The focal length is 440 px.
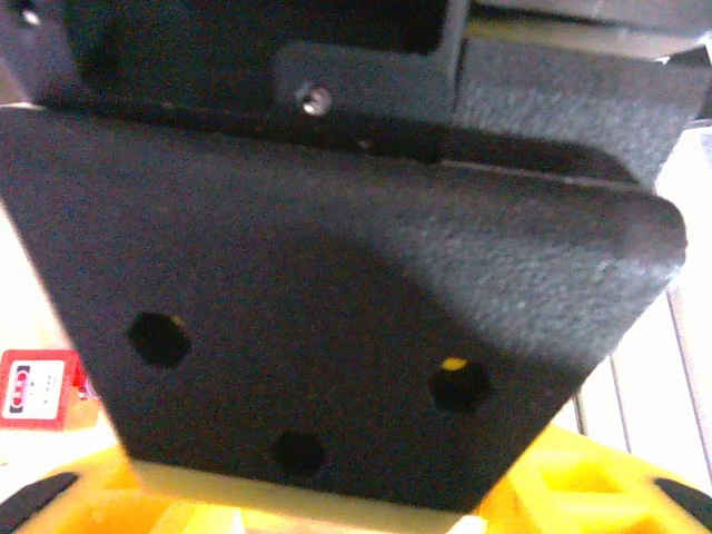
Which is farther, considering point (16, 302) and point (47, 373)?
point (16, 302)

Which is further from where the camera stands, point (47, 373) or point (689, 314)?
point (47, 373)

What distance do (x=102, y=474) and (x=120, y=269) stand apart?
43 millimetres

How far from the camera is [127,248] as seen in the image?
0.036 metres

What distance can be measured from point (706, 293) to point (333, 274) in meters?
0.222

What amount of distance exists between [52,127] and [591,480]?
0.252 feet

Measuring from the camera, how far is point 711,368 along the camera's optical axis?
0.185 meters

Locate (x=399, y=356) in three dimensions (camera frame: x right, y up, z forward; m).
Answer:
(0.004, -0.008, 0.040)

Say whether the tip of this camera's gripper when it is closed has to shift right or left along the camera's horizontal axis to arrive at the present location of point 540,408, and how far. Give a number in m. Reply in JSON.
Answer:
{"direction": "right", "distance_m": 0.016}

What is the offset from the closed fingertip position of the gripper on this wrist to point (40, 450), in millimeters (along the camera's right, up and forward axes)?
(-165, -66, 130)

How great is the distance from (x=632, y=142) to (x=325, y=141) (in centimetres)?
2.6

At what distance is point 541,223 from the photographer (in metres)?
0.032

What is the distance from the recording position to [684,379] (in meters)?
0.185

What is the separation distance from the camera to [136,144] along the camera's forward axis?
0.035m

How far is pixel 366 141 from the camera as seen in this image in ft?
0.124

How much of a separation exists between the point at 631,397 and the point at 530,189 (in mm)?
196

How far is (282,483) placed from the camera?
51mm

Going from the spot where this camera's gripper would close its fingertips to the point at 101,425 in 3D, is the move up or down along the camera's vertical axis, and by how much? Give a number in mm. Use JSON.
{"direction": "down", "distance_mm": 52}

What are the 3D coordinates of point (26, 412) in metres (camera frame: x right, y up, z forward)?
(-0.159, -0.070, 0.209)

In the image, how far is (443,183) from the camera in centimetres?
3.3

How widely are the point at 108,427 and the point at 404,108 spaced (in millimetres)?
247

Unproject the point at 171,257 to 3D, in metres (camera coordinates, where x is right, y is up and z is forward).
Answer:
(-0.015, 0.001, 0.036)

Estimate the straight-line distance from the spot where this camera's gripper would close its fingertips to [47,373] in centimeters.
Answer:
19.4

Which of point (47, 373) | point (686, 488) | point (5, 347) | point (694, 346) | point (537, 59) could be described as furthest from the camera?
point (5, 347)

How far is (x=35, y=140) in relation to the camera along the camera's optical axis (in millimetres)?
33

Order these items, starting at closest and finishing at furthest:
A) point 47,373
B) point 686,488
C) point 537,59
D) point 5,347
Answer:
point 537,59 → point 686,488 → point 47,373 → point 5,347

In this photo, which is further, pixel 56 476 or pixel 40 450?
pixel 40 450
